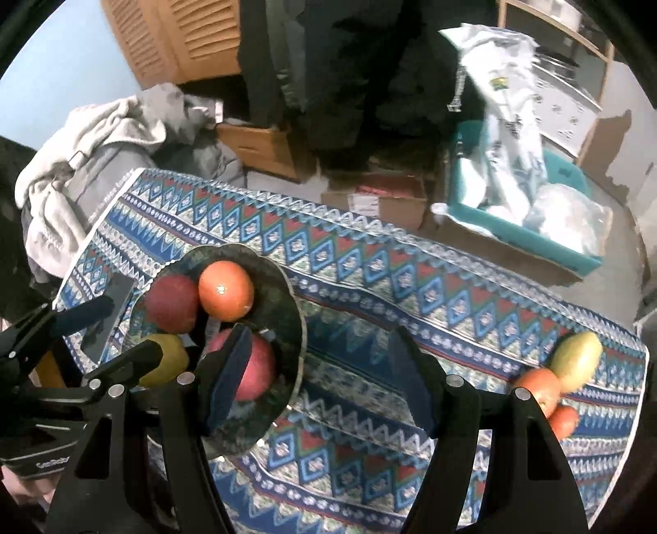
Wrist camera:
The estimated distance from the patterned tablecloth at column 410, row 287 to the point at column 460, row 186 is 21.2 centimetres.
For the point at column 460, row 186 versus the patterned tablecloth at column 410, row 287, the deeper object is the point at column 460, row 186.
Between the point at column 146, row 82 and the point at column 110, row 275, the greater distance from the camera belongs to the point at column 146, row 82.
The distance from the camera to the point at column 222, row 93 exceeds that to the point at column 273, row 247 by 42.9 centimetres.
The Euclidean distance from the point at column 427, row 242 to the point at column 214, row 357 measures 25.3 centimetres.
